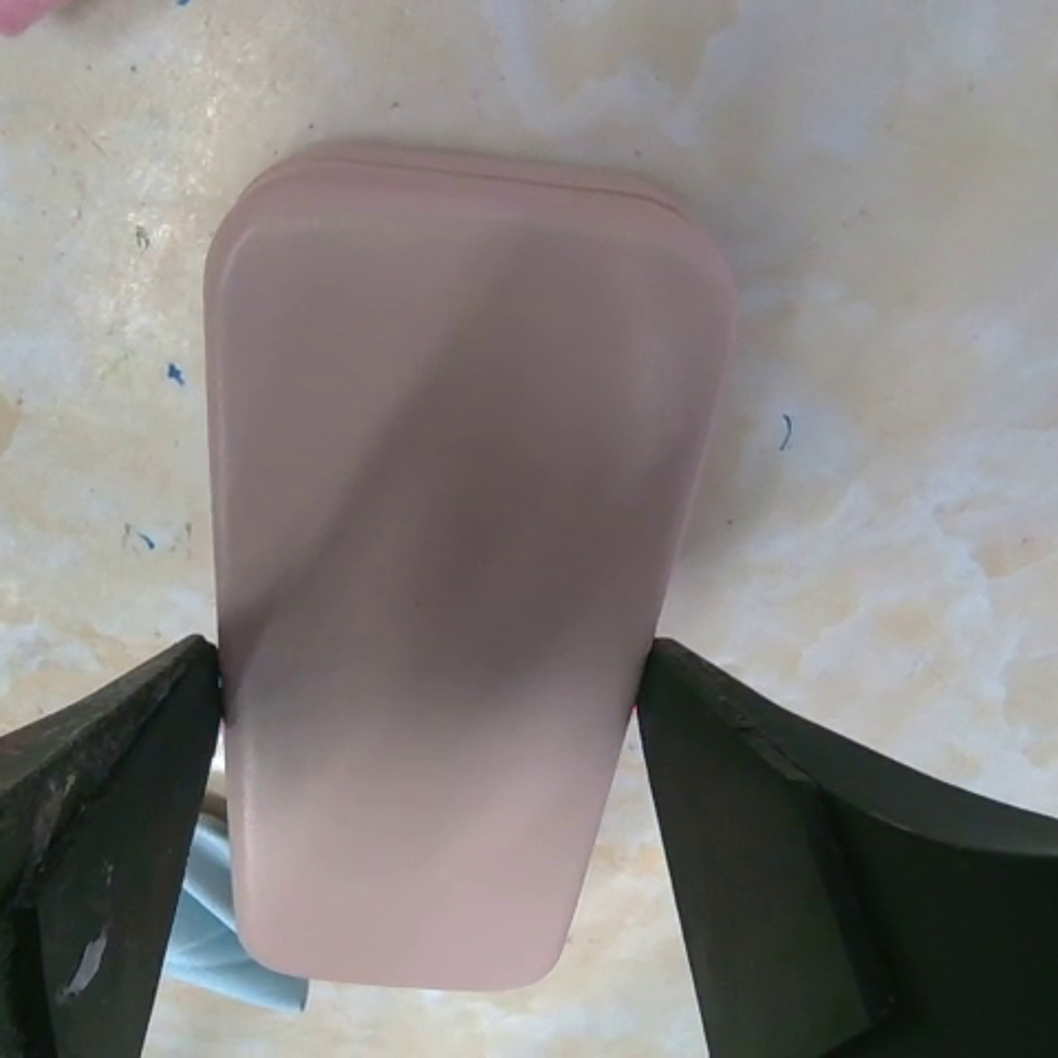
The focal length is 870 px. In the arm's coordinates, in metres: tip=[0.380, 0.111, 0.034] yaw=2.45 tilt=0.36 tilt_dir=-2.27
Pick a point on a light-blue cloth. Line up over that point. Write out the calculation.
Light-blue cloth: at (206, 957)
Spot straight below the gripper: (432, 653)
Error right in the image ≈ -0.052 m
Error up in the image ≈ -0.092 m
Image right, in the arm's axes = (cos(yaw), sin(yaw)) = (cos(2.45), sin(2.45)) = (-0.770, 0.638)
Image up, in the arm's axes = (-sin(yaw), cos(yaw)) = (-0.638, -0.770)
Move = error right * image right + error up * image up = -0.052 * (-0.770, 0.638) + (-0.092) * (-0.638, -0.770) = (0.099, 0.038) m
Goal = tip + move = (0.380, 0.111) + (0.099, 0.038) = (0.479, 0.149) m
Distance to move = sqrt(0.099^2 + 0.038^2) = 0.106 m
Lined up to begin with (within 0.02 m)? 0.106 >= 0.02, so no
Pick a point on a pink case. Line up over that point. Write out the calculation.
Pink case: at (470, 351)
Spot straight below the gripper: (432, 653)
Error right in the image ≈ 0.005 m
Error up in the image ≈ 0.056 m
Image right, in the arm's axes = (cos(yaw), sin(yaw)) = (cos(2.45), sin(2.45)) = (-0.770, 0.638)
Image up, in the arm's axes = (-sin(yaw), cos(yaw)) = (-0.638, -0.770)
Move = error right * image right + error up * image up = 0.005 * (-0.770, 0.638) + 0.056 * (-0.638, -0.770) = (-0.040, -0.040) m
Goal = tip + move = (0.380, 0.111) + (-0.040, -0.040) = (0.340, 0.071) m
Distance to move = sqrt((-0.040)^2 + (-0.040)^2) = 0.057 m
Lined up to begin with (within 0.02 m)? 0.057 >= 0.02, so no
